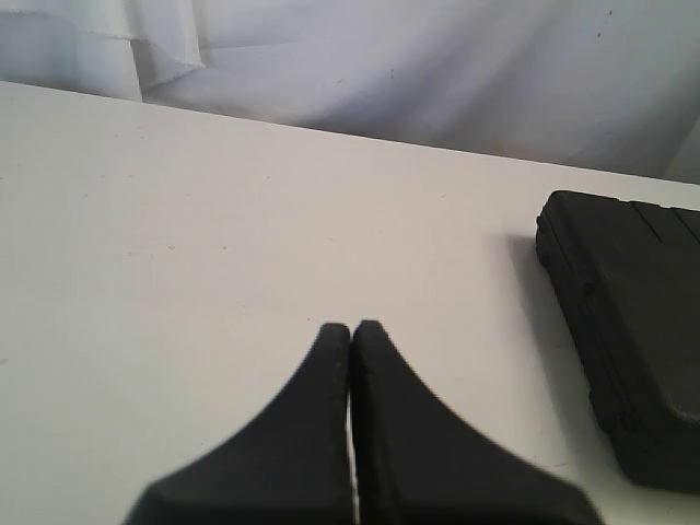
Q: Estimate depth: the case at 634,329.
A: From the viewpoint of this photo, the case at 634,329 is 326 millimeters away.
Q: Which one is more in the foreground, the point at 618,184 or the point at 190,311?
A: In this photo, of the point at 618,184 and the point at 190,311, the one closer to the camera is the point at 190,311.
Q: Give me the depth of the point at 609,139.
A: In camera coordinates, the point at 609,139 has a depth of 793 millimeters.
